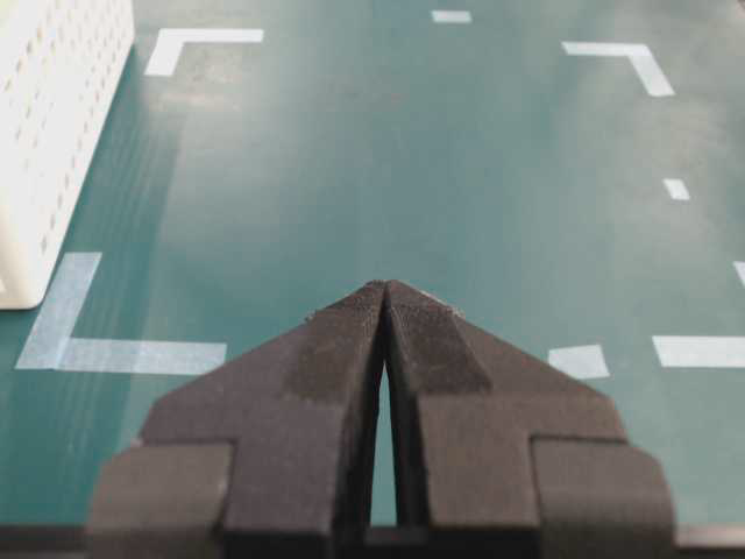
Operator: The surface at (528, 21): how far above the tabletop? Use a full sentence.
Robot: Measured up from the tabletop, the surface at (528, 21) is at 0.0 cm.
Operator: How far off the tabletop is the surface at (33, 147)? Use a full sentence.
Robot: Measured up from the tabletop, the surface at (33, 147) is at 6.3 cm.
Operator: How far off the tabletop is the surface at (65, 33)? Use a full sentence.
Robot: The surface at (65, 33) is 8.2 cm above the tabletop.
